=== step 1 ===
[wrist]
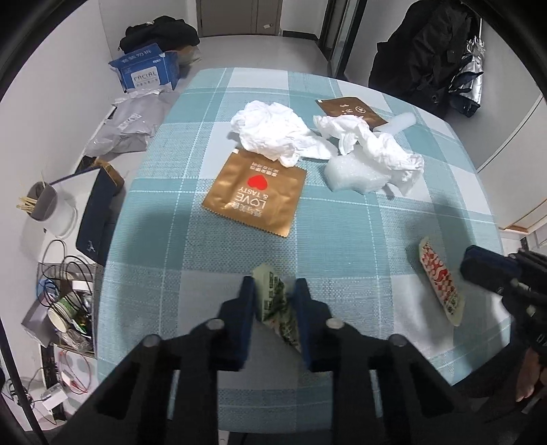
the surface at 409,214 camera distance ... 15.3cm
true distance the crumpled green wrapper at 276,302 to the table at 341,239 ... 6.4cm
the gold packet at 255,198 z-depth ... 14.0cm
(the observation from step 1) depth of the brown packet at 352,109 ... 19.1cm
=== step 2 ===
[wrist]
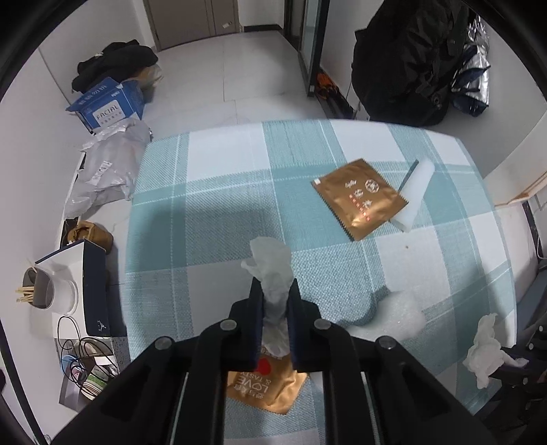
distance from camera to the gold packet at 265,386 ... 11.0cm
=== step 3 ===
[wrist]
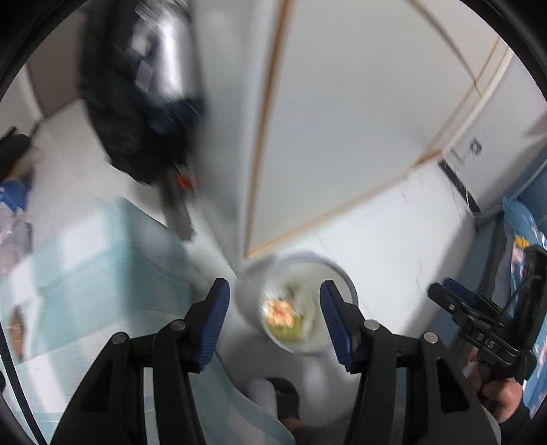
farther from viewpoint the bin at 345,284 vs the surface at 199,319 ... the bin at 345,284
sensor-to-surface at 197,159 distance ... 38.9cm
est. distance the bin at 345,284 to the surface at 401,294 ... 40.4cm
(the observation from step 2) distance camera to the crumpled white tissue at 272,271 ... 10.9cm
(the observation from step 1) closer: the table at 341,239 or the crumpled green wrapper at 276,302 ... the crumpled green wrapper
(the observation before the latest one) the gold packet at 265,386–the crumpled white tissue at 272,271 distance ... 7.9cm
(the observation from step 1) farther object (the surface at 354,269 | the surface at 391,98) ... the surface at 391,98
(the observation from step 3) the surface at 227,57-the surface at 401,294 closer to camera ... the surface at 227,57
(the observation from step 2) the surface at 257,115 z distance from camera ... 76.7cm
